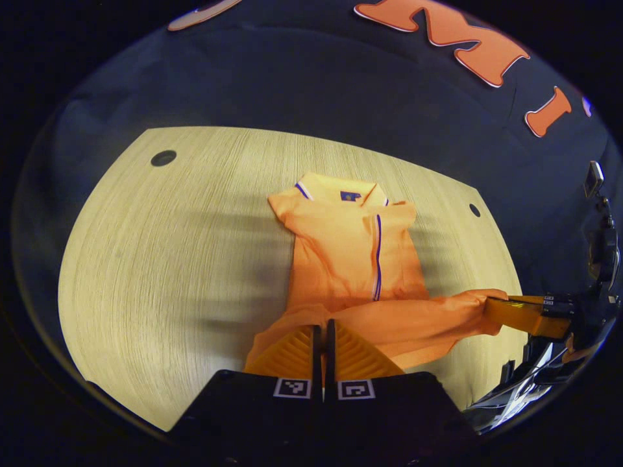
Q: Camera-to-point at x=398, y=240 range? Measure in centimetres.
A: 32.5 centimetres
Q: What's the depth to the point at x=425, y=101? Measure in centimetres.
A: 32.6 centimetres
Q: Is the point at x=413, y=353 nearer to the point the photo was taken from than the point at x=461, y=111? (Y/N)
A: Y
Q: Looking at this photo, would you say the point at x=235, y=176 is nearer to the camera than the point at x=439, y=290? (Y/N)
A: N
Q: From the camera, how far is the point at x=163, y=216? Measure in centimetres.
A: 27.6 centimetres
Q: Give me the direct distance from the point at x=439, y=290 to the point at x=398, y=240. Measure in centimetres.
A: 13.1 centimetres
